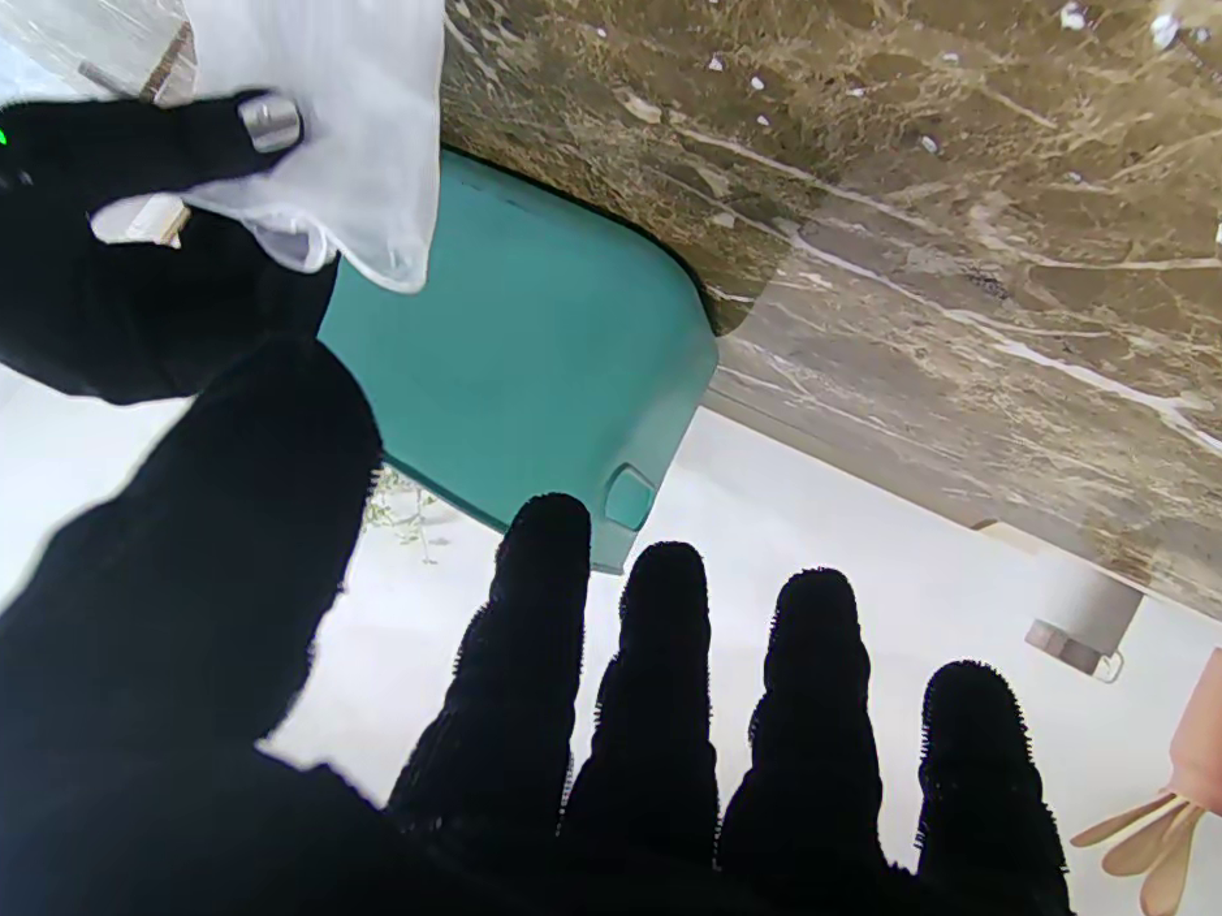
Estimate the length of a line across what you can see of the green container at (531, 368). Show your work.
Real size ≈ 14.6 cm
Opposite edges: (447, 499), (580, 207)
Size in pixels = √((580 − 447)² + (499 − 207)²) = 321 px
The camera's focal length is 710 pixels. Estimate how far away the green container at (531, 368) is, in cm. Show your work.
Distance = focal length × real size ÷ size in pixels = 710 × 14.6 ÷ 321 = 32.3 cm
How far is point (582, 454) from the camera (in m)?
0.320
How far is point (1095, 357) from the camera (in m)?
0.231
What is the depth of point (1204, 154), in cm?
14.1
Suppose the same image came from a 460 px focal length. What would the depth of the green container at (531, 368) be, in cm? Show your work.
Distance = focal length × real size ÷ size in pixels = 460 × 14.6 ÷ 321 = 20.9 cm
